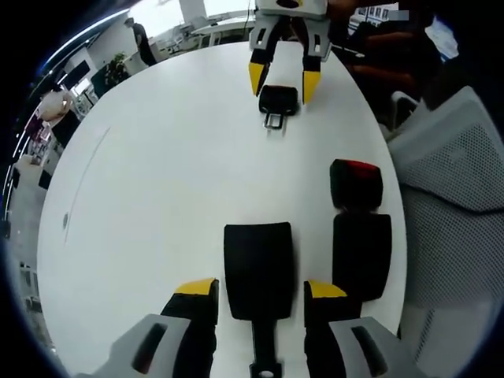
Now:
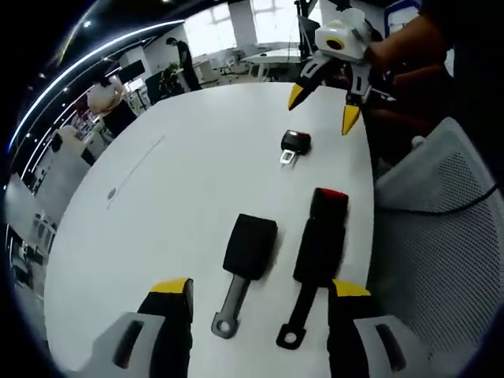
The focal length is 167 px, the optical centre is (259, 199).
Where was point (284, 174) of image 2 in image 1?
[278, 143]
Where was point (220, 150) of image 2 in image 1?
[178, 127]
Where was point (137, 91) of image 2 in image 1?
[84, 93]
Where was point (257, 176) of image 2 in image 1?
[240, 153]
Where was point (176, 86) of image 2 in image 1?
[123, 75]
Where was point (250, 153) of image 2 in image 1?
[220, 122]
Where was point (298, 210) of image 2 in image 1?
[315, 196]
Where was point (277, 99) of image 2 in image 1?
[241, 57]
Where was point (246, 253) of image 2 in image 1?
[263, 292]
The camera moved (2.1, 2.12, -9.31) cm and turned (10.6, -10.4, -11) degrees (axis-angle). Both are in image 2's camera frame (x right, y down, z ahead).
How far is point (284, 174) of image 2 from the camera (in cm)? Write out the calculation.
Match in image 1: (278, 143)
Lens distortion: small
Corrected for the turn = (278, 143) rotated by (-10.6, 10.4, 11) degrees = (316, 181)
Shift in x = 316 - 284 = 32 px
Pixels from centre = 316 - 259 = 57 px
Depth = (focal length × move right - pixels from centre × move ahead) / shift = (167 × 2.1 - 57 × (-9.31)) / 32 = (350.7 - (-530.67)) / 32 = 881.37 / 32 = 27.5 cm
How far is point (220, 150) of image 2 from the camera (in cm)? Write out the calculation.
Match in image 1: (178, 127)
Lens distortion: too large to triangulate
Depth ≈ 33.5 cm
